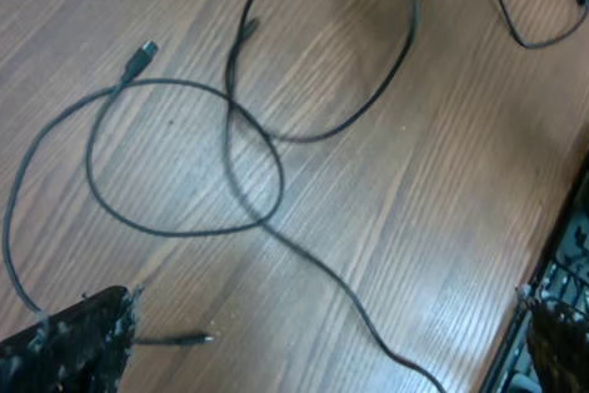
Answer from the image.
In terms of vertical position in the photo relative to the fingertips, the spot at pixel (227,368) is further down.
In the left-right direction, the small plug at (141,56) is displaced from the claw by 19.5 centimeters to the left.
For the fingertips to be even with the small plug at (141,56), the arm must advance 34.1 centimeters.
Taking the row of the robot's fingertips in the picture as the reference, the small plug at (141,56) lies above it.
